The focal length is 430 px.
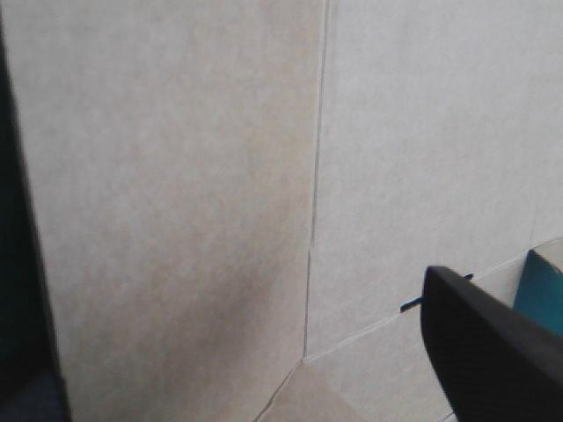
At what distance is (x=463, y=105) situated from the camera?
20.1cm

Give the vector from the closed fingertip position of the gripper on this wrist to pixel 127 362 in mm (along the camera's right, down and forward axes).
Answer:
(-39, 11, -12)

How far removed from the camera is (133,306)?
10.7 cm

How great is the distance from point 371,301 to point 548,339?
0.414ft

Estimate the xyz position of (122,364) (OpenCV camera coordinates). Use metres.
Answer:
(-0.036, 0.041, 0.102)

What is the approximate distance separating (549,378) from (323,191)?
10.6cm

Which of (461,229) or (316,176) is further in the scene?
(461,229)

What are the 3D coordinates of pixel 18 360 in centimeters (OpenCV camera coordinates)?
(-4.6, 3.1, 7.8)

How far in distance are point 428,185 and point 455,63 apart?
0.181ft

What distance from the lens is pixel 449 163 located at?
20.8 cm

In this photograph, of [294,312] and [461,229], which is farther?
[461,229]

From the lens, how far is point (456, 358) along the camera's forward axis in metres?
0.10

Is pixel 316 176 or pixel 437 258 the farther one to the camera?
pixel 437 258

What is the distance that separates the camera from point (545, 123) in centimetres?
24.8

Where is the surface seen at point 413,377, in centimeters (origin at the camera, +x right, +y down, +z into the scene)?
(7.5, 10.5, 24.4)

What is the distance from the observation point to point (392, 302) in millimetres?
213

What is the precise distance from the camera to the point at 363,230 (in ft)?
0.61

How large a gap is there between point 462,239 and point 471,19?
110 mm

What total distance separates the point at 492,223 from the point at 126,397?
212 mm

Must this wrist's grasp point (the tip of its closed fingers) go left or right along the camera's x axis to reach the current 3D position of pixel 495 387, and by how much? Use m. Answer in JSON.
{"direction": "right", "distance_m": 0.040}

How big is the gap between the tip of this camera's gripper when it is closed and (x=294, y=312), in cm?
5.6

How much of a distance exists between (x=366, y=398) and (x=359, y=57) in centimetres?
16.9

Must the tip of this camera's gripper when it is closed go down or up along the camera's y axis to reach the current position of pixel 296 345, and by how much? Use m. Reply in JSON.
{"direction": "down", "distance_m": 0.033}

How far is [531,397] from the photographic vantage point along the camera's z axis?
7.2cm

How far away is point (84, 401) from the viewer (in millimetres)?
87
